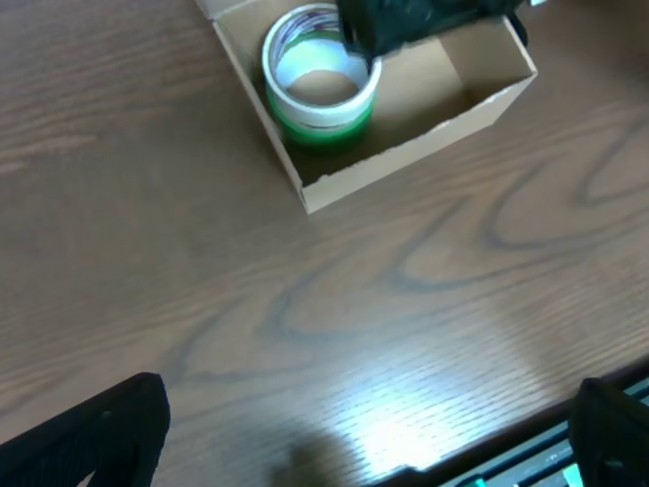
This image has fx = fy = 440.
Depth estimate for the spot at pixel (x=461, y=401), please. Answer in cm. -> 37.0
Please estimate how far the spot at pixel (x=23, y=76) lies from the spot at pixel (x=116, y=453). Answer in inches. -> 17.6
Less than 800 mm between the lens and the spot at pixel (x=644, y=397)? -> yes
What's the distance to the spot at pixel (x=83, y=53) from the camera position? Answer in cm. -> 41.7
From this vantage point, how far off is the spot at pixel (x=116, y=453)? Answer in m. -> 0.083
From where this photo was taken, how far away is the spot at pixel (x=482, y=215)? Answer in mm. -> 388
